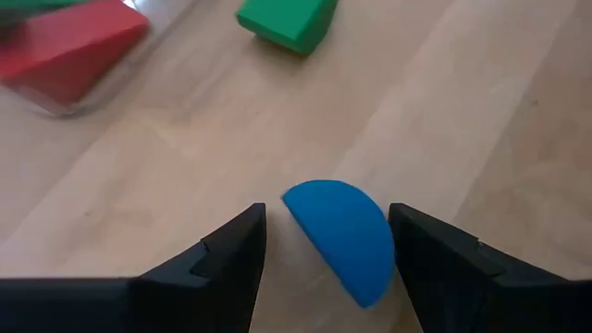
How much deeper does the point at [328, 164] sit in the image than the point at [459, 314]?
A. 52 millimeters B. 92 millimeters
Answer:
A
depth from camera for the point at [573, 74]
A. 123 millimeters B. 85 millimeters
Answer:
A
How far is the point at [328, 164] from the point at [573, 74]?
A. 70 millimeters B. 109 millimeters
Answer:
B
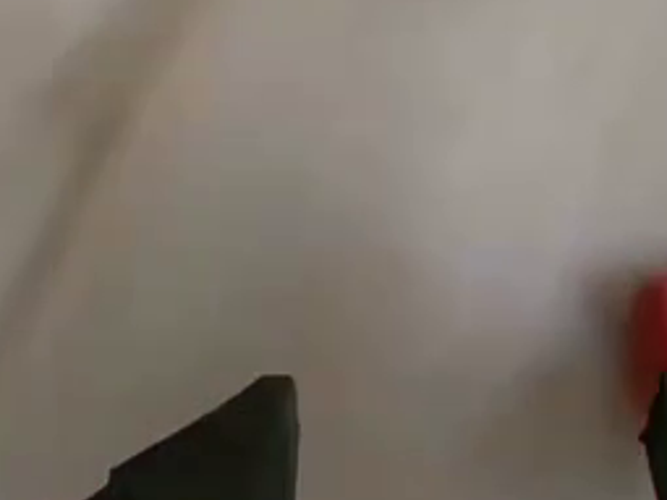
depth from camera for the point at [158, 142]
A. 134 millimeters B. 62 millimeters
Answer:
A
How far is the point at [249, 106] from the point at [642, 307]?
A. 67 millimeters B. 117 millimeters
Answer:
A
